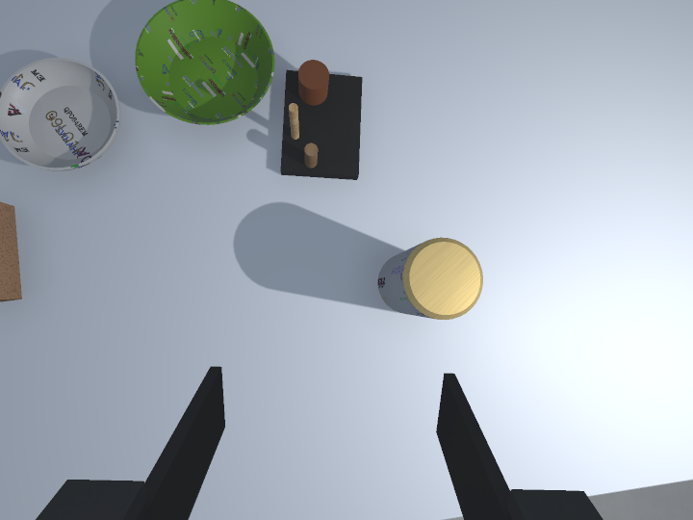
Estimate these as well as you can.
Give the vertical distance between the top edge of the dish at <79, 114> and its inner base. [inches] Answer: Around 0.8 inches.
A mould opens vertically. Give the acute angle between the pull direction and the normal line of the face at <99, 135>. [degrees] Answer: Around 0°.
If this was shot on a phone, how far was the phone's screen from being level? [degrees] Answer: Around 8°.
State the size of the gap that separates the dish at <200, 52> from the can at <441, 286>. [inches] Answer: Around 8.1 inches.
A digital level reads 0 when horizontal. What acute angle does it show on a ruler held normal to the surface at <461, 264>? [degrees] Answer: Around 90°.
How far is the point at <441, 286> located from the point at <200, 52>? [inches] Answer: Around 14.1 inches.
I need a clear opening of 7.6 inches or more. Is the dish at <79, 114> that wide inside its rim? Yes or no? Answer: No.
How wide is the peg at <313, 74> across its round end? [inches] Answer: Around 1.2 inches.
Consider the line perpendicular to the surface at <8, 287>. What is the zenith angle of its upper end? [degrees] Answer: Around 90°.
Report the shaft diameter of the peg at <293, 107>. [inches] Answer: Around 0.3 inches.
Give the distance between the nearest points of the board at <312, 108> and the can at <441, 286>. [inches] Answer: Around 3.7 inches.
